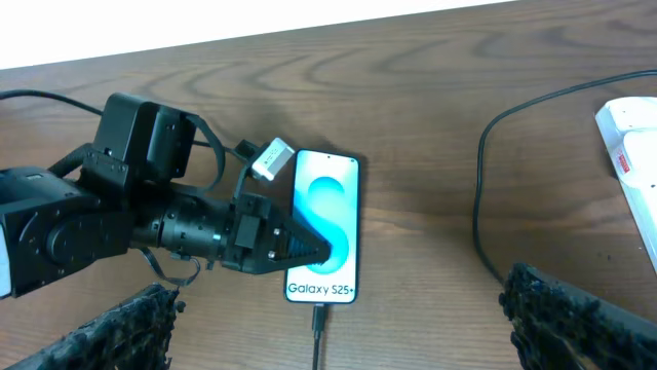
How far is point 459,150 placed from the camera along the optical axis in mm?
398

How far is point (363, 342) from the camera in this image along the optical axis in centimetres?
32.7

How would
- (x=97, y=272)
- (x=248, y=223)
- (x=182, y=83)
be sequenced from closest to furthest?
(x=248, y=223)
(x=97, y=272)
(x=182, y=83)

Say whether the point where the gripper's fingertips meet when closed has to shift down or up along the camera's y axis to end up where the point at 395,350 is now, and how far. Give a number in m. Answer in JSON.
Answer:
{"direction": "down", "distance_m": 0.126}

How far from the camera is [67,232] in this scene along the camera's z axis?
0.200m

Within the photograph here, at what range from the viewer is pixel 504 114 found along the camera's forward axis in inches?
16.01

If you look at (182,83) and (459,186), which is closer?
(459,186)

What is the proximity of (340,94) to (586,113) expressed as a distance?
0.301 m

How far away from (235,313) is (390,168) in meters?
0.244

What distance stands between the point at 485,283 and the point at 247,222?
0.781 ft

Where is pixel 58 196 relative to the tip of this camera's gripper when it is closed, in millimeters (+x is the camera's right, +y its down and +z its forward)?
(-164, -27, 108)

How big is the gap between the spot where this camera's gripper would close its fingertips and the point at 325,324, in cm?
27.0

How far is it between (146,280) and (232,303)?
12.2cm

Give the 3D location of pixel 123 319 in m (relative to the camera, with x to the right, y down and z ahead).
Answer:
(-0.046, 0.031, 0.075)

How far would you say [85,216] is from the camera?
0.699 ft

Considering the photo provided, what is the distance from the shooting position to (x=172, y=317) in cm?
10.0

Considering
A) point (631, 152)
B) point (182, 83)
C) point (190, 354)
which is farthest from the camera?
point (182, 83)

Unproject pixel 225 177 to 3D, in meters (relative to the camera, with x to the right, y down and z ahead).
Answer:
(-0.135, -0.008, 0.451)

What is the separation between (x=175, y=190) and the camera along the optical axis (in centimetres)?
28.6

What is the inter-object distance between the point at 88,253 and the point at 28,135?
52.8 centimetres

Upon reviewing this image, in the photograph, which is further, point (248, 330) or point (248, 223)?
point (248, 330)

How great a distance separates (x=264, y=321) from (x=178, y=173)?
18.3 centimetres

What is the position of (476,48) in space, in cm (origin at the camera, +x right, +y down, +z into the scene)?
(21.1, -18.8, 46.2)

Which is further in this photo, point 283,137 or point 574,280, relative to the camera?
point 283,137

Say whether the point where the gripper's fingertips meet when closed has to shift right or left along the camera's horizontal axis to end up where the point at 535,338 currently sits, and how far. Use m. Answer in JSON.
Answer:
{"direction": "right", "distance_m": 0.053}

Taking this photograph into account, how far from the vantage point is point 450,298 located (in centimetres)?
32.9

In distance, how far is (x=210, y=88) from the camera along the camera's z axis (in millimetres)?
535
